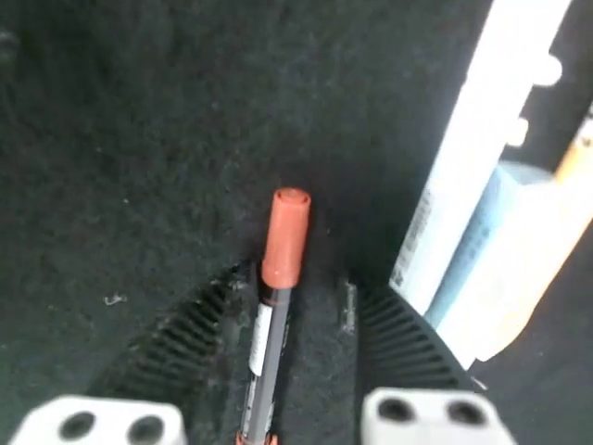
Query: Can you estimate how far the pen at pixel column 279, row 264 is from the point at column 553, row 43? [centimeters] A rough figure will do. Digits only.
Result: 8
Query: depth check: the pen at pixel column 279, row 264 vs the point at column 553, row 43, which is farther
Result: pen at pixel column 279, row 264
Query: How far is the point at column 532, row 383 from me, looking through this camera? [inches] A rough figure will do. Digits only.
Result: 6
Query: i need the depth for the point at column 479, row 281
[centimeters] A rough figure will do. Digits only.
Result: 11
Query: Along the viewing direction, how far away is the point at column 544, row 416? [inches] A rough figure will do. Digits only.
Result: 6
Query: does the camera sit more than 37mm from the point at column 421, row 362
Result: yes
